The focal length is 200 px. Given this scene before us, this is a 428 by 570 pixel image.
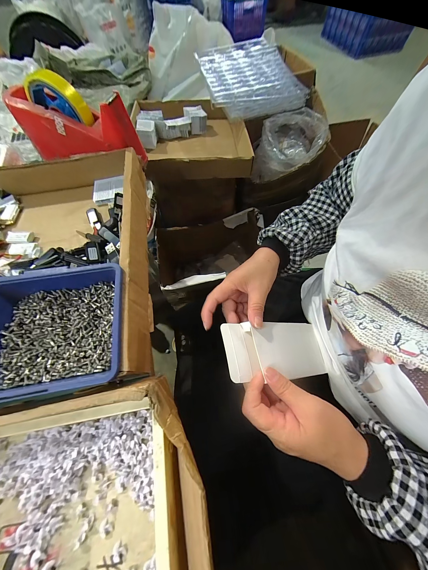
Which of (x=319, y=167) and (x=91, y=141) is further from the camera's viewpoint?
(x=319, y=167)

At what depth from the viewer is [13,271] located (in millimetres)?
258

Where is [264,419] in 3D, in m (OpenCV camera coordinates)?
(0.048, 0.127, 0.187)

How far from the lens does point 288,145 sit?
2.229ft

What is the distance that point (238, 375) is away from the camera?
0.219 metres

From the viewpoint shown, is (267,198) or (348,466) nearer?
(348,466)

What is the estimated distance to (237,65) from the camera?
24.73 inches

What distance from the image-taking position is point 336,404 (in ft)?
0.937

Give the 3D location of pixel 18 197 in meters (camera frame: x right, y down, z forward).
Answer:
(-0.349, -0.155, 0.354)

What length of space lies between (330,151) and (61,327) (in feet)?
2.974

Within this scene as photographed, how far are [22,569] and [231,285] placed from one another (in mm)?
302

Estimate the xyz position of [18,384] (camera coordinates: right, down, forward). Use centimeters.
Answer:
(-18.7, 9.5, 19.0)

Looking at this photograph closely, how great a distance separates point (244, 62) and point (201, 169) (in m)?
0.417

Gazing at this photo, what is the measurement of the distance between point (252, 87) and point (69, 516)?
90.8cm

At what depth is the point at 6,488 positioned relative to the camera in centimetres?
17.7

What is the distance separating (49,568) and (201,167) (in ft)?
2.250

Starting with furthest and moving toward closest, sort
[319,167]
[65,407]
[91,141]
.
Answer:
[319,167]
[91,141]
[65,407]

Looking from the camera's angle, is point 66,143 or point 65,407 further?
point 66,143

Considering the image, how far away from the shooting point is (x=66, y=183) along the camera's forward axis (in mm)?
351

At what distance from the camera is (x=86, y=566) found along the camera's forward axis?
157mm

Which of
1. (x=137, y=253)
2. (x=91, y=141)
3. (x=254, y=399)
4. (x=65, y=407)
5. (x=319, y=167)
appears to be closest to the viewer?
(x=65, y=407)

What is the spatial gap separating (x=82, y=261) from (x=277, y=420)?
0.955 feet

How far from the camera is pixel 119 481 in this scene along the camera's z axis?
177 mm
